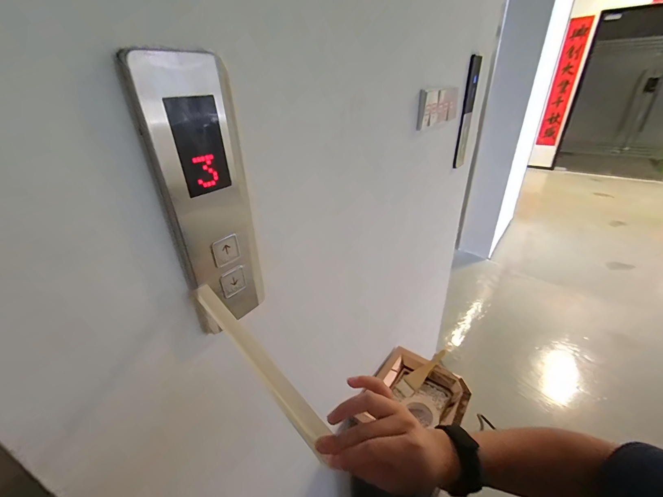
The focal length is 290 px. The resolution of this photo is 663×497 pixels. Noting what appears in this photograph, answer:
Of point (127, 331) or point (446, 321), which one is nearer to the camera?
point (127, 331)

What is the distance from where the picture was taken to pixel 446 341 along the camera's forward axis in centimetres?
201.5

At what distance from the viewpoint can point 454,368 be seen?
1795 mm

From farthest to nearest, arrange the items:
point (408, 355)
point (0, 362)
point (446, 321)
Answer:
1. point (446, 321)
2. point (408, 355)
3. point (0, 362)

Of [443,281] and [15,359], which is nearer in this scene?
[15,359]

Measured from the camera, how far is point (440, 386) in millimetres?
966

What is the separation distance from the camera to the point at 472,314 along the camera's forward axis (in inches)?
88.36

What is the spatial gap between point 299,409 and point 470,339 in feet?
7.920

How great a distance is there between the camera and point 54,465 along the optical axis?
27.1cm

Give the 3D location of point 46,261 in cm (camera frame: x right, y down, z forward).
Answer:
(-23.1, 1.0, 23.9)

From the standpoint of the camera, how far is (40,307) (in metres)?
0.239

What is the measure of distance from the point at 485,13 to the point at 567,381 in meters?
2.063

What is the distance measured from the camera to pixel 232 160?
324mm

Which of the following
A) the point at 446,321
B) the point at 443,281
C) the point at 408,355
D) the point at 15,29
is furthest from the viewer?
the point at 446,321

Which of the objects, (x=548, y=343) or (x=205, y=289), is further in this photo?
(x=548, y=343)

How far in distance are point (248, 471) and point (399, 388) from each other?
0.557 meters

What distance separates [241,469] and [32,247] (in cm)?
101.7

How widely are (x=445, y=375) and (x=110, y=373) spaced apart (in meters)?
0.963

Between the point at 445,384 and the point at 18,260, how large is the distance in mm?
1059

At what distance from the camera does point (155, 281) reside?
0.304m

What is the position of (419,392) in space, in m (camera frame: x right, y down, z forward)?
(0.282, 0.464, 0.949)

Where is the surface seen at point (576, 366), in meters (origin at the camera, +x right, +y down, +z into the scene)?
(1.554, 0.750, 1.872)

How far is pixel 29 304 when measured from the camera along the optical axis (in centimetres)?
23.3
